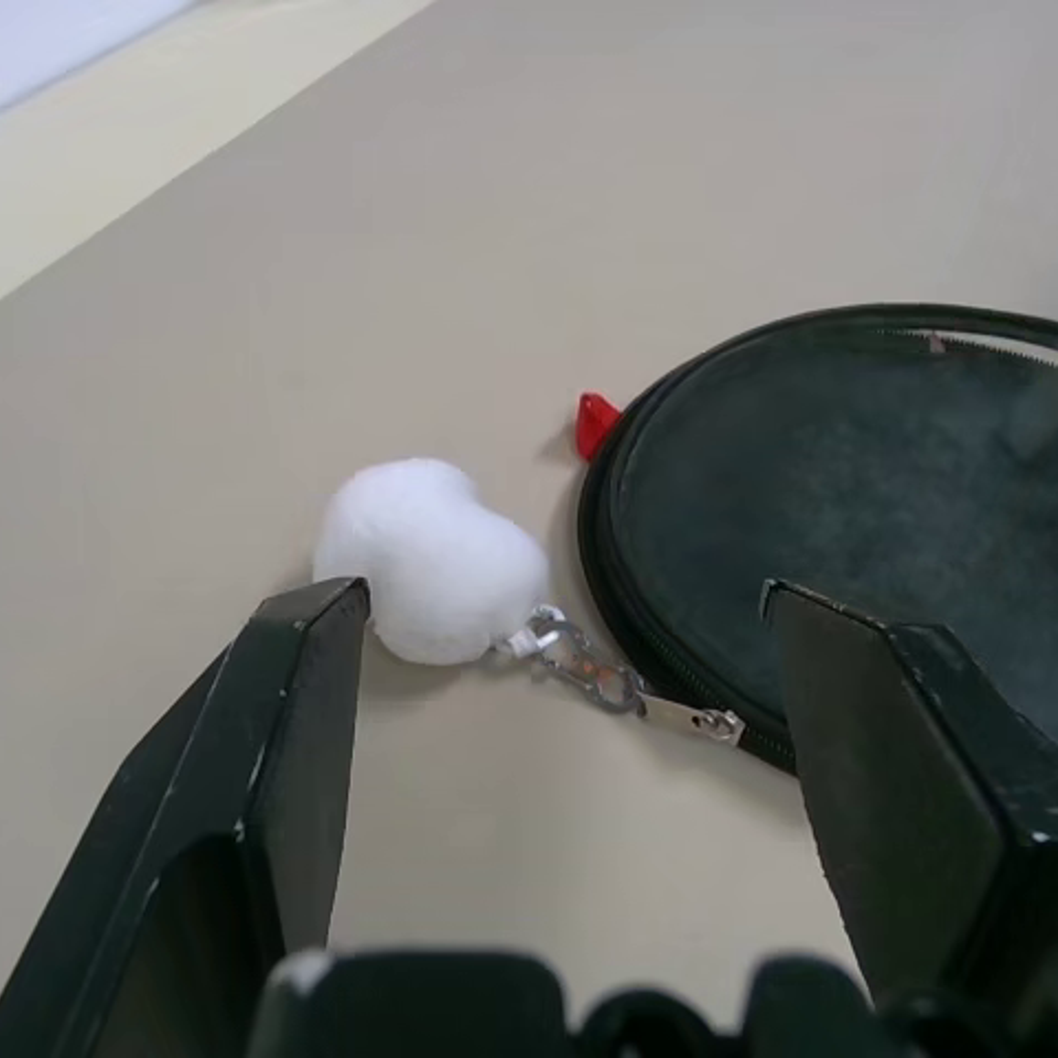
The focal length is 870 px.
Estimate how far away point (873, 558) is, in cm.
21.0
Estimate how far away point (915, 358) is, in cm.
25.4
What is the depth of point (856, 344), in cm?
26.1
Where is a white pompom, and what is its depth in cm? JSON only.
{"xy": [455, 571], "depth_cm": 19.2}
